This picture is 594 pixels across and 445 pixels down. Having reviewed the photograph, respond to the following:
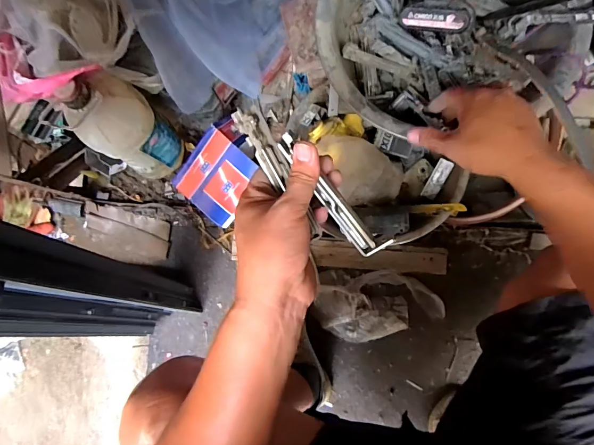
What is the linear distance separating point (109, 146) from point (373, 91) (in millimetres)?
504

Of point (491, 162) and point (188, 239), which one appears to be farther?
point (188, 239)

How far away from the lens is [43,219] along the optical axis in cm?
92.7

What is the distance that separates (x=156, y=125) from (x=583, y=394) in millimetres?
819

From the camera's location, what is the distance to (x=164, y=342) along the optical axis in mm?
877

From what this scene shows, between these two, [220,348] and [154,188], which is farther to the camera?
[154,188]

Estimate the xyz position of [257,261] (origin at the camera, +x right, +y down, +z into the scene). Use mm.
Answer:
(-31, 30, 283)

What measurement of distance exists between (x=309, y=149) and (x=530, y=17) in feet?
1.626

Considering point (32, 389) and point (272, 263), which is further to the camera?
point (32, 389)

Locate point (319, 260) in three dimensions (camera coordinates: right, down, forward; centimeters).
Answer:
(5.2, 8.7, 83.1)

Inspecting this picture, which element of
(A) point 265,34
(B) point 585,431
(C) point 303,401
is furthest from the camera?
(A) point 265,34

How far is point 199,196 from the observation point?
830 millimetres

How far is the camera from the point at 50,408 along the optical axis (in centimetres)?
89.5

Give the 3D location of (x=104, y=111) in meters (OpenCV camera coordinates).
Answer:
(-0.343, -0.197, 0.637)

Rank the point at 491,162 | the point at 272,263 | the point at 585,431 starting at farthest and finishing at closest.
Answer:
the point at 585,431
the point at 491,162
the point at 272,263

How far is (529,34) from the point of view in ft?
1.864

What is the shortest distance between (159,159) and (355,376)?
0.664 metres

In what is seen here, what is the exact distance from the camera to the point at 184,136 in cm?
91.9

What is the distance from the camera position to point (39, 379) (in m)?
0.914

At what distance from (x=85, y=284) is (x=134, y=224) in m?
0.429

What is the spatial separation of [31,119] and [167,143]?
31.1 centimetres

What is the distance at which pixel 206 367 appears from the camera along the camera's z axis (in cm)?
28.7

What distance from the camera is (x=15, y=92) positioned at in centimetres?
64.6
